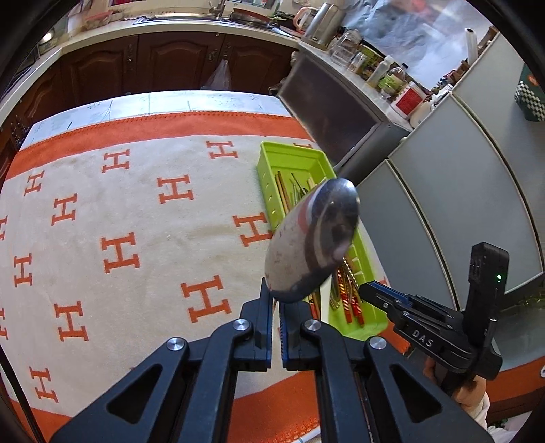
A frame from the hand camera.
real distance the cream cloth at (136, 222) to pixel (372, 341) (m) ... 0.260
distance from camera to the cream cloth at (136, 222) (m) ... 0.218
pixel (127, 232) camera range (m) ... 0.209
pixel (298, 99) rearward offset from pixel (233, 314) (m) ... 0.613
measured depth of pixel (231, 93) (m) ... 0.424
